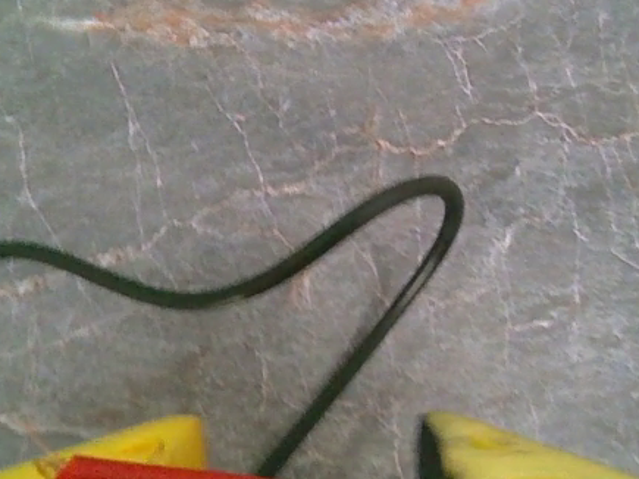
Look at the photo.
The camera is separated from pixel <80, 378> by 110mm.
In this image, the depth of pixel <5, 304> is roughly 109mm.
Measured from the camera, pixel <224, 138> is 118mm away.
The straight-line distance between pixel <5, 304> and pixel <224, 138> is 53mm.
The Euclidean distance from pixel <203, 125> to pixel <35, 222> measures 38mm.
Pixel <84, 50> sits 115mm from the camera.
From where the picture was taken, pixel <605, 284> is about 129mm away.
